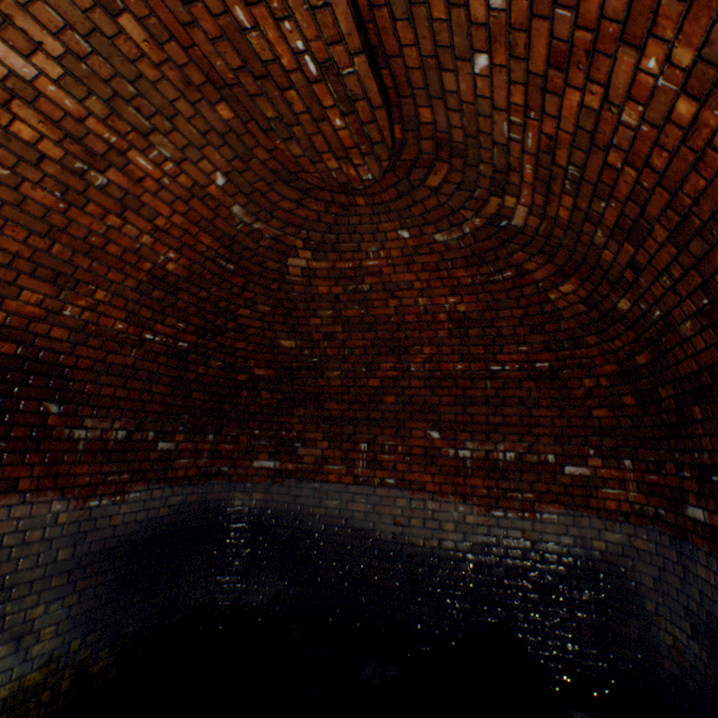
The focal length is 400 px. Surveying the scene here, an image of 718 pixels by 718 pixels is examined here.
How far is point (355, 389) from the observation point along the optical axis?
4694 millimetres

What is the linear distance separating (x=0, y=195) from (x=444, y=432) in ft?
13.1

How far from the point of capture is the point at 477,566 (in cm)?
407

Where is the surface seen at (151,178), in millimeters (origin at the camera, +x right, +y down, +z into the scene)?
(-1417, -1233, 2788)

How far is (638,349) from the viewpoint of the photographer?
2.98 meters

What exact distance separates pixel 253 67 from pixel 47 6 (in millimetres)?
901

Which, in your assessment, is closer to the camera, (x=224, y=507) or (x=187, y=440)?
(x=187, y=440)

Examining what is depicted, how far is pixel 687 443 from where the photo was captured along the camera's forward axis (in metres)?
2.69

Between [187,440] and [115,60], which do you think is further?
[187,440]

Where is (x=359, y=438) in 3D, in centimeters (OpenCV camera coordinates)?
(2, 91, 469)

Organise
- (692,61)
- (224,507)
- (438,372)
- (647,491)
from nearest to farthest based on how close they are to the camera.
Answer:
(692,61), (647,491), (438,372), (224,507)

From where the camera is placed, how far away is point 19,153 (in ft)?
7.52

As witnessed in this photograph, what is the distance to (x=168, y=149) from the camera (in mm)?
2661

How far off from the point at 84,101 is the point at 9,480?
100 inches

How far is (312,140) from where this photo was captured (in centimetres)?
260

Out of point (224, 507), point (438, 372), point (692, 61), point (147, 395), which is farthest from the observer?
point (224, 507)

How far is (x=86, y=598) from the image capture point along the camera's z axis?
3494 mm

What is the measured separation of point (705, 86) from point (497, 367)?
298 centimetres

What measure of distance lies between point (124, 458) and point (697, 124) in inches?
176

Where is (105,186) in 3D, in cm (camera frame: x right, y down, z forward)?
(-165, -113, 268)

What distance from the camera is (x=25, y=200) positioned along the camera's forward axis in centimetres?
247

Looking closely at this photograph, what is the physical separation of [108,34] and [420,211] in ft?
7.33

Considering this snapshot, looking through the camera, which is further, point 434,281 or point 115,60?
point 434,281
